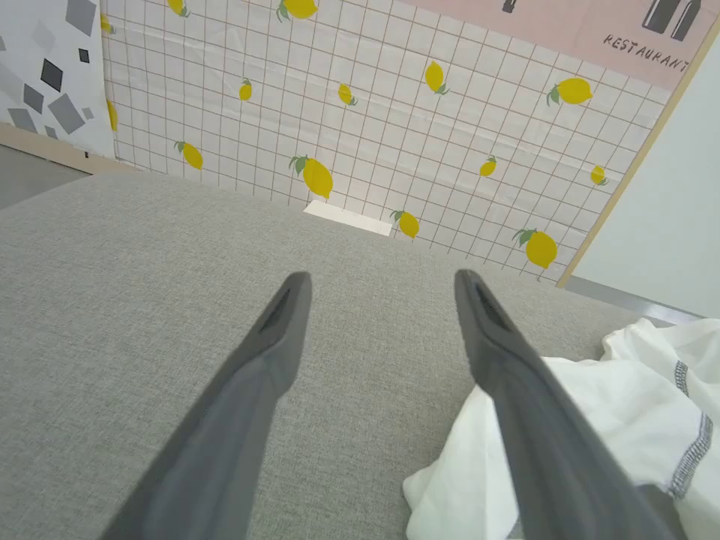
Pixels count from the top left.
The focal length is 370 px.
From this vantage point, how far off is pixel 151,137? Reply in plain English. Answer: The picture puts pixel 151,137 at a depth of 0.954 m.
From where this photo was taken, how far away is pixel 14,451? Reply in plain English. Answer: The range from the camera to pixel 14,451 is 0.168 m.
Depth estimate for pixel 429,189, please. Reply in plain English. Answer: From the viewpoint of this photo, pixel 429,189 is 0.881 m away.
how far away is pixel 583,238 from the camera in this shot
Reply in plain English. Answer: In camera coordinates, pixel 583,238 has a depth of 0.861 m.
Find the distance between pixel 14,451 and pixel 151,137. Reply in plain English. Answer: The distance separating pixel 14,451 and pixel 151,137 is roughly 0.977 m.
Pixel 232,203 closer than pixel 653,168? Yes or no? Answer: Yes
